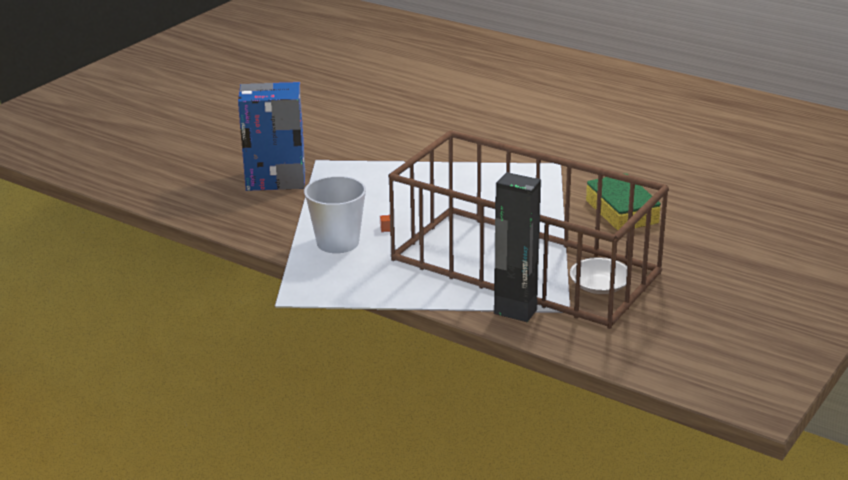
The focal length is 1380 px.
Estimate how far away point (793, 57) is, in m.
2.466
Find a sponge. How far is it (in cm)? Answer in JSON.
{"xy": [620, 201], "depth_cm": 209.3}
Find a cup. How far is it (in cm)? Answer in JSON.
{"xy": [336, 212], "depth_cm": 198.8}
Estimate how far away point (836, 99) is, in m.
2.454
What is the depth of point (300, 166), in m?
2.198
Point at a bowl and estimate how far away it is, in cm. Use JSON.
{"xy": [599, 275], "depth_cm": 196.3}
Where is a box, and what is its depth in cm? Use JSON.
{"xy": [272, 136], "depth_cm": 216.9}
